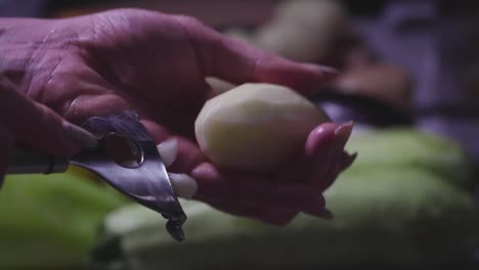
Estimate the distance that separates the peeled potato located at [256, 127] and the vegetable peeler located at [118, 166]. I need it in inches. Return JSON.
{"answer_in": 3.3}
Distance from camera to the vegetable peeler located at [118, 166]: does it exceed 11 inches? Return JSON.
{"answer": true}
What is the direct line distance between the spot at [223, 154] and the spot at [134, 153]? I need it in inches. Return JSON.
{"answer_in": 2.3}
